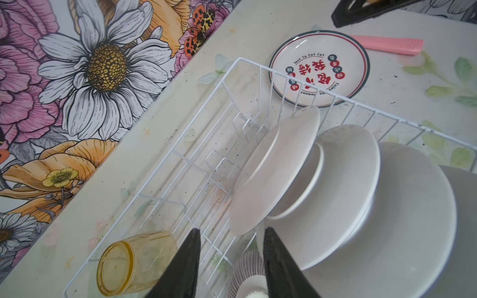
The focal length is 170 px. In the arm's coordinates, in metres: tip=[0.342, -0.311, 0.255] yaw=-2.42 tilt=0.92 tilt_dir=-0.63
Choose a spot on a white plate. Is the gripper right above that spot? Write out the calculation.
White plate: at (390, 264)
Spot straight below the gripper: (253, 233)
Offset right in the image ≈ 0.103 m
Offset up in the image ≈ -0.019 m
Image right, in the arm's axes = (cos(yaw), sin(yaw)) = (cos(-2.42), sin(-2.42)) = (-0.751, -0.661)
Image up, in the arm's axes = (-sin(yaw), cos(yaw)) = (0.661, -0.751)
Move = offset right × image right + offset up × image up = 0.103 × (-0.751, -0.661) + (-0.019) × (0.661, -0.751) = (-0.090, -0.054) m
Goal = tip + move = (0.342, -0.311) + (-0.090, -0.054) = (0.252, -0.365) m
Length of the move = √((-0.090)² + (-0.054)²) = 0.105 m
Lined up (within 0.02 m)? 0.105 ≥ 0.02, so no
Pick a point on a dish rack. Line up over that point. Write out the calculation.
Dish rack: at (182, 199)
Spot straight below the gripper: (253, 233)
Offset right in the image ≈ -0.175 m
Offset up in the image ≈ 0.057 m
Image right, in the arm's axes = (cos(yaw), sin(yaw)) = (cos(-2.42), sin(-2.42)) = (-0.751, -0.661)
Image up, in the arm's axes = (-sin(yaw), cos(yaw)) = (0.661, -0.751)
Move = offset right × image right + offset up × image up = -0.175 × (-0.751, -0.661) + 0.057 × (0.661, -0.751) = (0.169, 0.073) m
Goal = tip + move = (0.342, -0.311) + (0.169, 0.073) = (0.511, -0.238) m
Length of the move = √(0.169² + 0.073²) = 0.184 m
Lined up before the move (within 0.02 m)? 0.184 ≥ 0.02, so no
